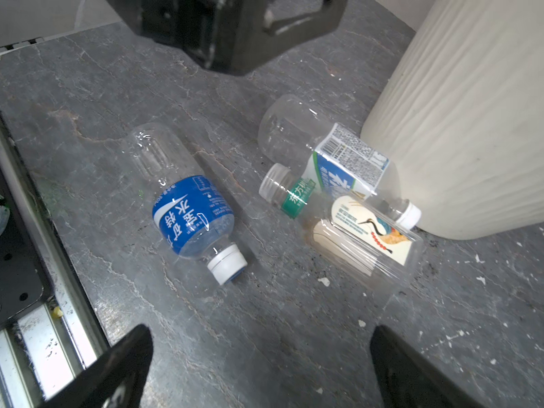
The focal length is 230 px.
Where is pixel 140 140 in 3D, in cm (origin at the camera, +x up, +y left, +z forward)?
(5.6, 12.4, 21.0)

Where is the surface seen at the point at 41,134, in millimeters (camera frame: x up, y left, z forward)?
(78, 274, 260)

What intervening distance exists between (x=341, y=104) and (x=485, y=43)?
21.2cm

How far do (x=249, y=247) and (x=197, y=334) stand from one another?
91mm

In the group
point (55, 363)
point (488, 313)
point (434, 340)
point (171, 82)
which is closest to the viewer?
point (55, 363)

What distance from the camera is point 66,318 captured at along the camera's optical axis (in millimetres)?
195

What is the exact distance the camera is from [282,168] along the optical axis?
244 millimetres

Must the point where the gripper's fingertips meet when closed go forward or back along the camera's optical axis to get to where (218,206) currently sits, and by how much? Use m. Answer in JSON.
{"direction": "forward", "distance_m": 0.105}

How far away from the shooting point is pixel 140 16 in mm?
77

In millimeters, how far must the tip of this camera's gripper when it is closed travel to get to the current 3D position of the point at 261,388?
148

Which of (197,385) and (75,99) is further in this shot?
(75,99)

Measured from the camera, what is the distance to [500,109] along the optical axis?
0.557ft

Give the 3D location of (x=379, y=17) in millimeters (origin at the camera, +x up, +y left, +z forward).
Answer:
(376, -231, 501)

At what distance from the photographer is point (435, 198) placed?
0.249 m

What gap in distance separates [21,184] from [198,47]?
11.15 inches

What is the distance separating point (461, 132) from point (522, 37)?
0.063 metres

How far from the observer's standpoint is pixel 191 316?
213 millimetres

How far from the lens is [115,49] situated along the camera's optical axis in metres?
0.334

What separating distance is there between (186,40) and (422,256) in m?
0.313

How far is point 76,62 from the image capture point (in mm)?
312

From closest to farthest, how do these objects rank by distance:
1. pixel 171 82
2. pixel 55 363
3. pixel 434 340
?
pixel 55 363, pixel 434 340, pixel 171 82

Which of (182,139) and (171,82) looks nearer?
(182,139)

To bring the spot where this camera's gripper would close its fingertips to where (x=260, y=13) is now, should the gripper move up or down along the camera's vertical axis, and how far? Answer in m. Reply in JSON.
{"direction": "up", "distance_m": 0.115}

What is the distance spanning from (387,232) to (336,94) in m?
0.251

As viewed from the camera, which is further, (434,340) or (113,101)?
(113,101)

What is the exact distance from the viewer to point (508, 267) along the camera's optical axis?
299mm

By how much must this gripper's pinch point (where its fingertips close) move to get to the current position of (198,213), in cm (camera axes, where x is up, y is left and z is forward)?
(4.3, 5.7, 9.5)
